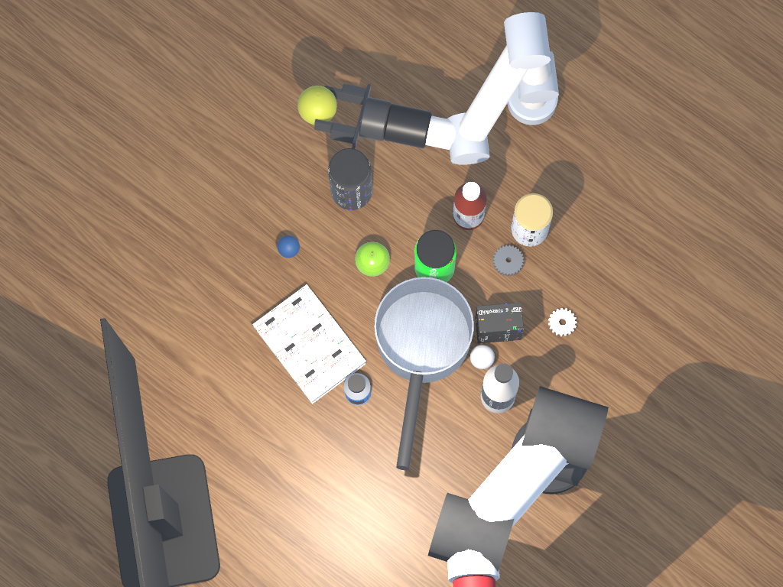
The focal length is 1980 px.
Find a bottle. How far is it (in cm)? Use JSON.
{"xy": [469, 205], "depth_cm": 338.8}
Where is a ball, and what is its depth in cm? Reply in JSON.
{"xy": [482, 357], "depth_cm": 342.2}
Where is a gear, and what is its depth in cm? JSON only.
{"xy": [564, 316], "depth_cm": 347.1}
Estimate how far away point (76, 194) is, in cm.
353.7
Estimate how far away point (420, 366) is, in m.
3.458
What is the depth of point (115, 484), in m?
3.412
